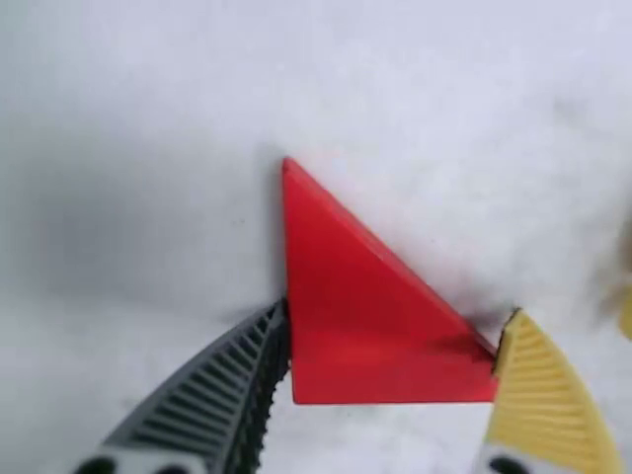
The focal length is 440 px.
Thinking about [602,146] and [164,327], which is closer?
[602,146]

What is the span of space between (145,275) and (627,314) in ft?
0.395

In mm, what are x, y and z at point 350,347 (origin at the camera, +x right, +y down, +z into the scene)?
(8, 27, 112)

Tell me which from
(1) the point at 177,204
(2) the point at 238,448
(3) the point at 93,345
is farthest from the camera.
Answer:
(3) the point at 93,345

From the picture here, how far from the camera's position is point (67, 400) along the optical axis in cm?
13.4

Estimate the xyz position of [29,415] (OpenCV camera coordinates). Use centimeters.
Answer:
(-8.9, 5.5, 13.8)

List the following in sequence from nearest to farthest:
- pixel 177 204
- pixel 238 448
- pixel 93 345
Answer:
pixel 238 448 → pixel 177 204 → pixel 93 345

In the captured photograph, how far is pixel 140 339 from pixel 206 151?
0.192ft

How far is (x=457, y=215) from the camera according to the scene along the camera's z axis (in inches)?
4.08

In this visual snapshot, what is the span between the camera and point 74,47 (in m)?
0.085

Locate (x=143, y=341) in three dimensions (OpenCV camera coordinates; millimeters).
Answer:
(-47, 28, 123)

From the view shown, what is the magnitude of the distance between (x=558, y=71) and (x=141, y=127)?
0.277 ft

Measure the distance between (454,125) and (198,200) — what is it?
0.191ft

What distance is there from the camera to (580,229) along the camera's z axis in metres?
0.106

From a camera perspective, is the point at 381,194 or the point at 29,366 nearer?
the point at 381,194

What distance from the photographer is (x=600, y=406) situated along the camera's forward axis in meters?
0.137

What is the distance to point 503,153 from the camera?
0.096 m

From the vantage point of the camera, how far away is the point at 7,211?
0.337ft

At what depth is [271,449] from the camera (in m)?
0.146

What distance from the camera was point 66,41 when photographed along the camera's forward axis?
0.085m

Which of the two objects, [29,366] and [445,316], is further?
[29,366]

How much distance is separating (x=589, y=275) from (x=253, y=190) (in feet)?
0.281

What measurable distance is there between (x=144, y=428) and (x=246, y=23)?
77 mm
